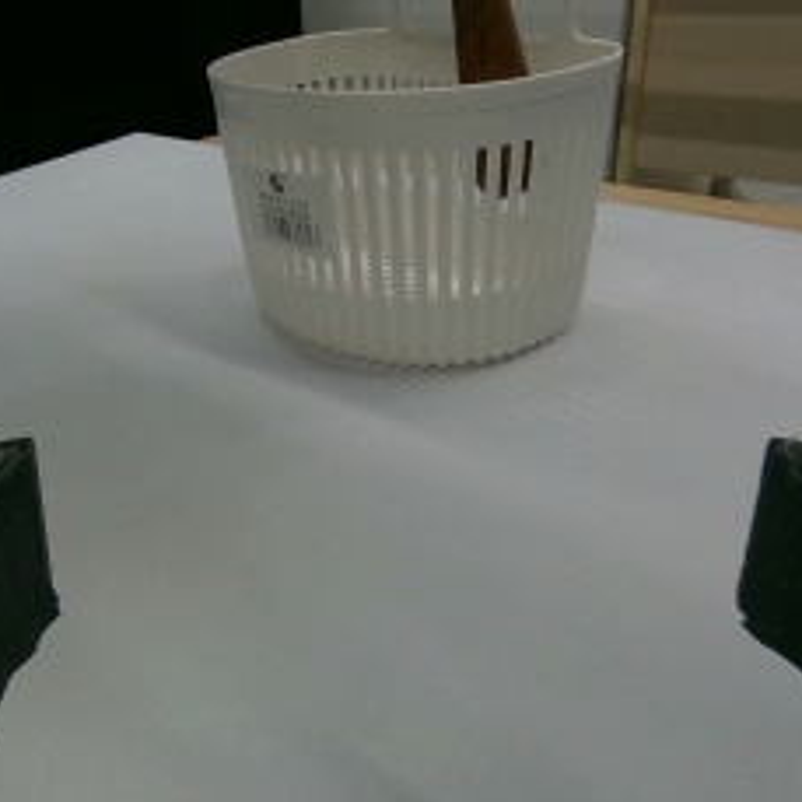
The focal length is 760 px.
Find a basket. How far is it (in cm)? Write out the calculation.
Position in the image: (418, 225)
Opposite edges: (232, 183), (600, 183)
Size in the image = 600 - 232 = 368 px
Real size: about 13.5 cm
Depth = focal length * real size / size in the image = 760 * 13.5 / 368 = 27.9 cm
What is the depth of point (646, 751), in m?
0.155
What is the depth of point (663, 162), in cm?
139.5
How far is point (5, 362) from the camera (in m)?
0.327
